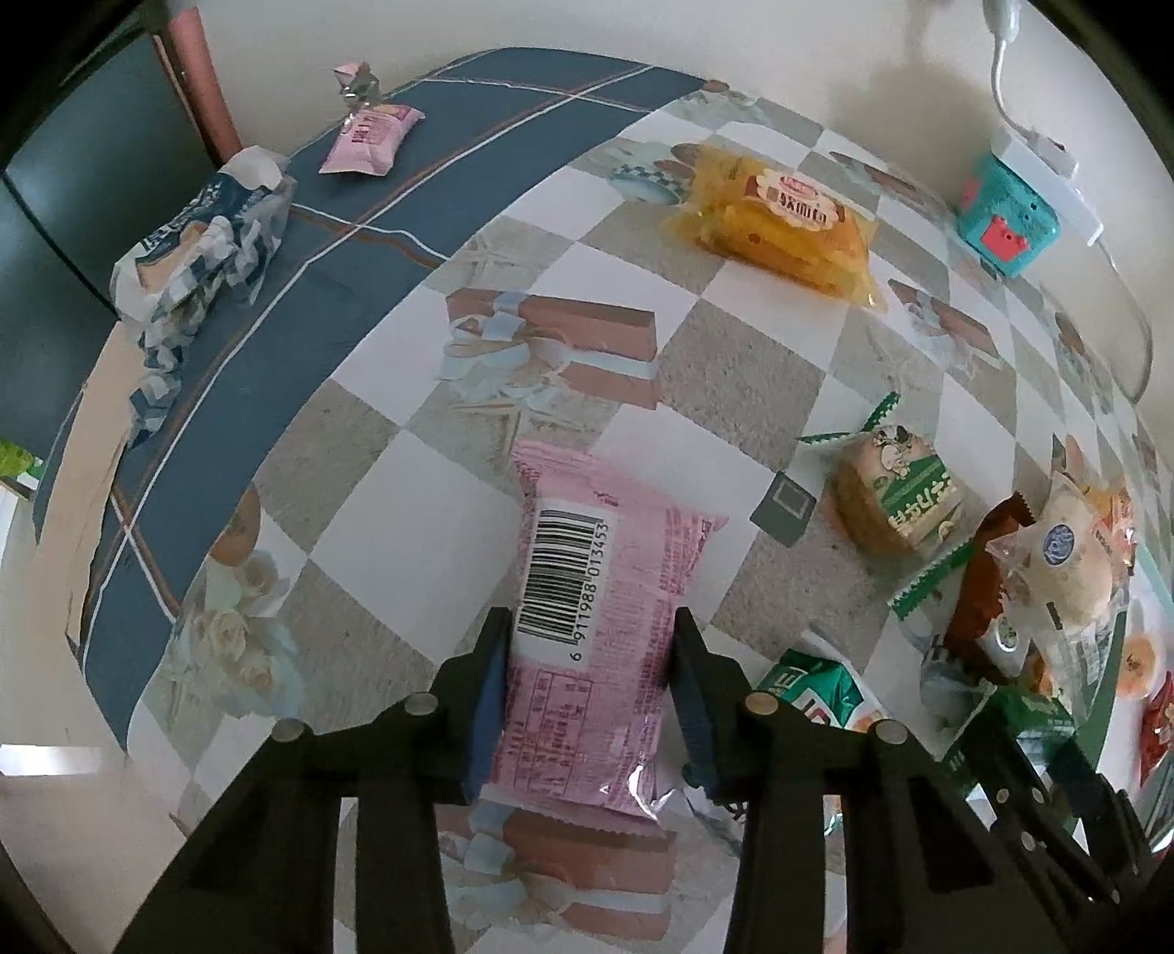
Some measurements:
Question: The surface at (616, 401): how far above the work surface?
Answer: approximately 0.000 meters

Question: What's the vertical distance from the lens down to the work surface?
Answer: approximately 0.148 meters

